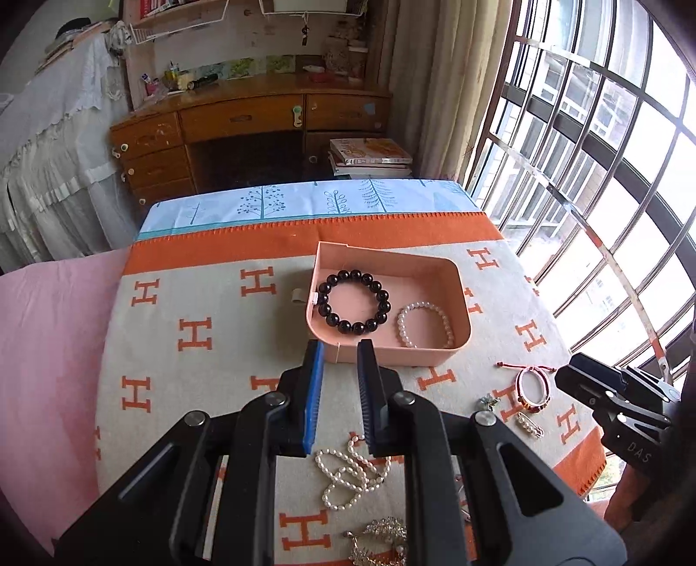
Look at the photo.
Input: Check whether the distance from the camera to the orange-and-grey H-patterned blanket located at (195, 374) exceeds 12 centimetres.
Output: Yes
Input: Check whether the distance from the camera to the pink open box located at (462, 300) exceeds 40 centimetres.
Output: No
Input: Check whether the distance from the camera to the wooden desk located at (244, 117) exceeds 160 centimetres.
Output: No
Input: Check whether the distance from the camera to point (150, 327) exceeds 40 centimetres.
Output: No
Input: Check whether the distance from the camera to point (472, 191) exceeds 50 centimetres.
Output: Yes
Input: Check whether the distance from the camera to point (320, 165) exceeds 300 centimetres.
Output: No
